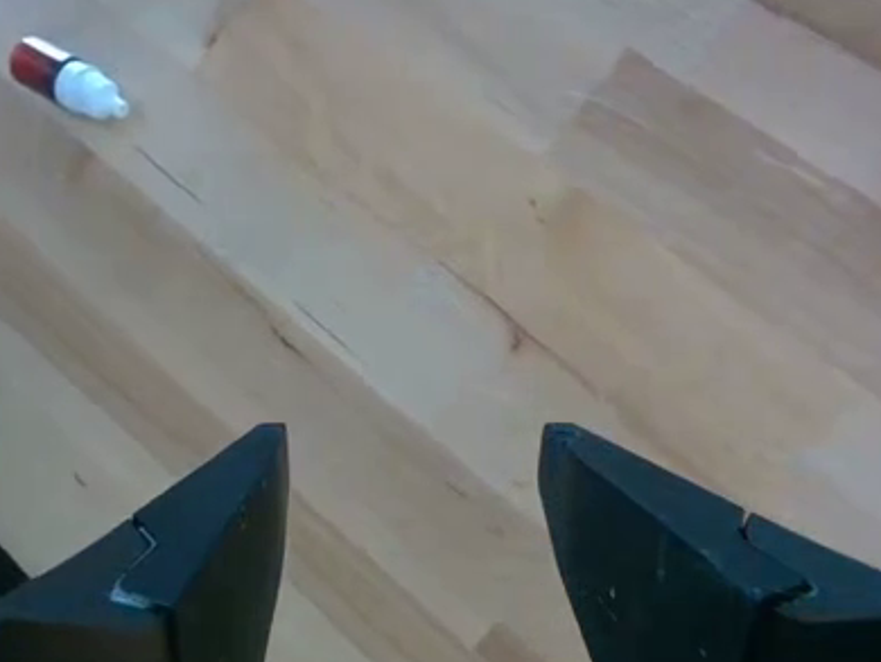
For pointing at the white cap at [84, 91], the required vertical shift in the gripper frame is up.
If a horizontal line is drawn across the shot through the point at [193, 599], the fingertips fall above it.
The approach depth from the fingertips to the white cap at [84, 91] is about 18.0 centimetres.
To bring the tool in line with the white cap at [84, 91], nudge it left.
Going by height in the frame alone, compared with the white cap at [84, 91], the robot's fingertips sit lower.
